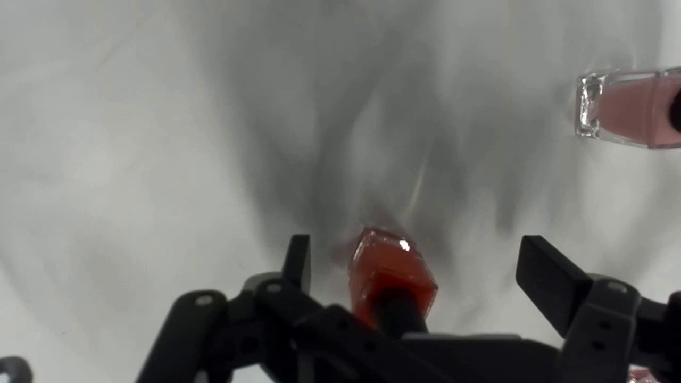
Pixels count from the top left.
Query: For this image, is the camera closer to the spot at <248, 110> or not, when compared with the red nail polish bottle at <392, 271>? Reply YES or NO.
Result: NO
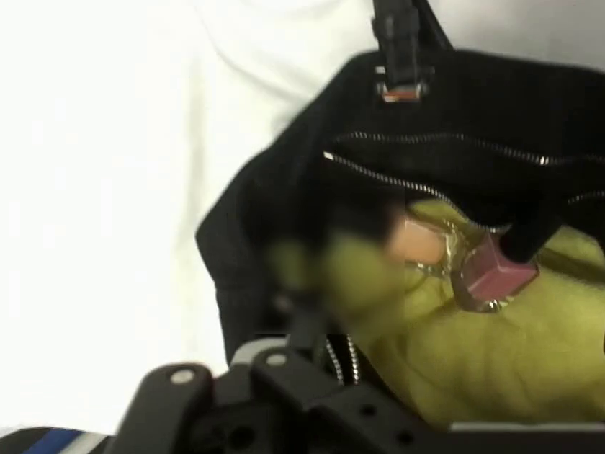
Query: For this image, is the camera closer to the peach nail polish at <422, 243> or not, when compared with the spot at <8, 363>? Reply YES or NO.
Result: YES
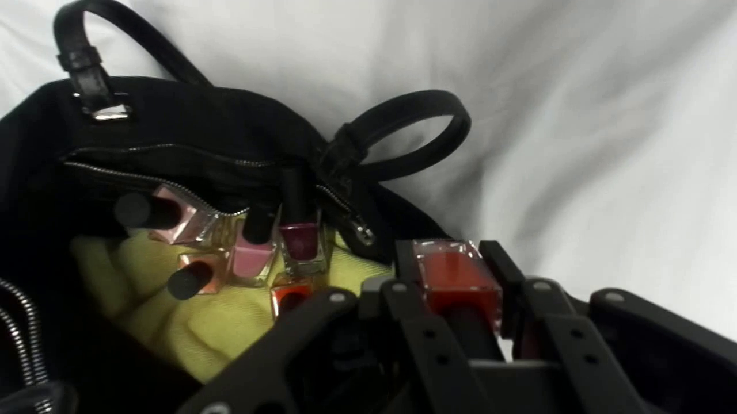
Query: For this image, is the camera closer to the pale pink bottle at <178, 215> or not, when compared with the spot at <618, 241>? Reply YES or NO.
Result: YES
